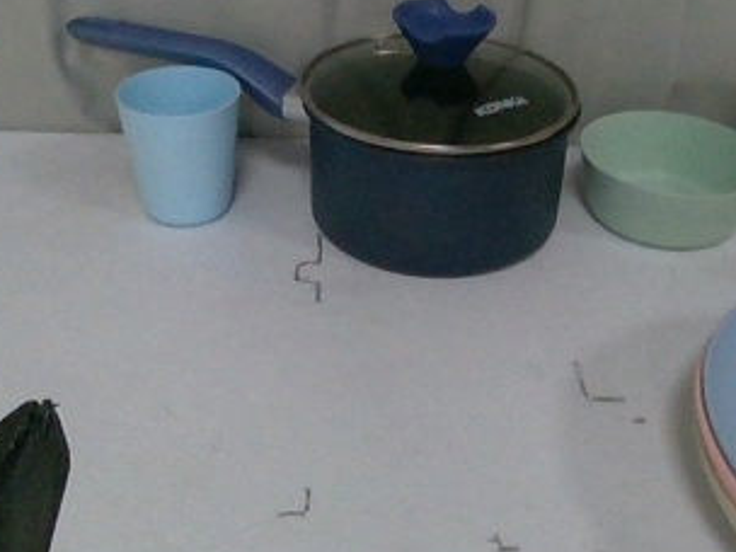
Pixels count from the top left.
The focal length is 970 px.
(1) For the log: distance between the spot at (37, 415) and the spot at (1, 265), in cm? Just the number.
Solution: 51.9
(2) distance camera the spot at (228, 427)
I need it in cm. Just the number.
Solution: 47.3
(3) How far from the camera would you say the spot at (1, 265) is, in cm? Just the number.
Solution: 57.9
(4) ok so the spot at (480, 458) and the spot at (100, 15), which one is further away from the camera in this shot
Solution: spot at (100, 15)
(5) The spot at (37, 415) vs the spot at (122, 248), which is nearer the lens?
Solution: spot at (37, 415)
